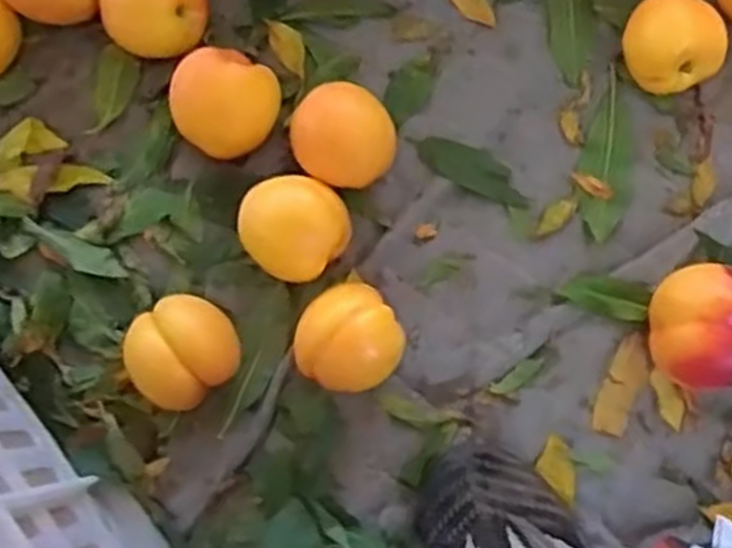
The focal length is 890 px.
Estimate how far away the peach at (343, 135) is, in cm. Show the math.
Endpoints: (288, 135), (397, 135)
True span ≈ 6.7 cm
Apparent span = 397 - 288 = 109 px
Depth = focal length × true span / apparent span = 890 × 6.7 / 109 = 54.7 cm
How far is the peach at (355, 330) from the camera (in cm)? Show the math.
Endpoints: (292, 341), (406, 341)
True span ≈ 6.8 cm
Apparent span = 406 - 292 = 114 px
Depth = focal length × true span / apparent span = 890 × 6.8 / 114 = 53.1 cm
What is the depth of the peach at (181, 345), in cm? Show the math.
Endpoints: (134, 388), (227, 314)
True span ≈ 6.9 cm
Apparent span = √((227 - 134)² + (388 - 314)²) = 119 px
Depth = focal length × true span / apparent span = 890 × 6.9 / 119 = 51.6 cm
